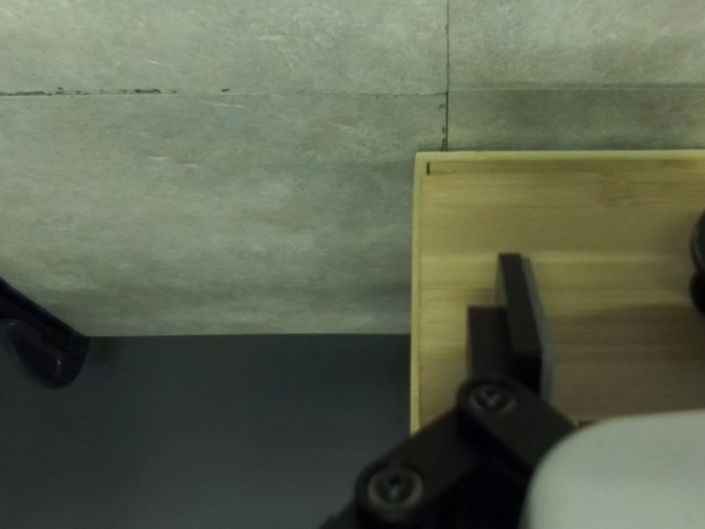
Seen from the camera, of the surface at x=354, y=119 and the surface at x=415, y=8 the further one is the surface at x=354, y=119.
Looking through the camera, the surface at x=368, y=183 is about 34.2 centimetres away.
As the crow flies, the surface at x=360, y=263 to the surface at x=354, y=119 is 15.0 centimetres.
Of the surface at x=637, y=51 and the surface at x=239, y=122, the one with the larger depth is the surface at x=239, y=122.
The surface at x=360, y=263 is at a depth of 43.1 centimetres.
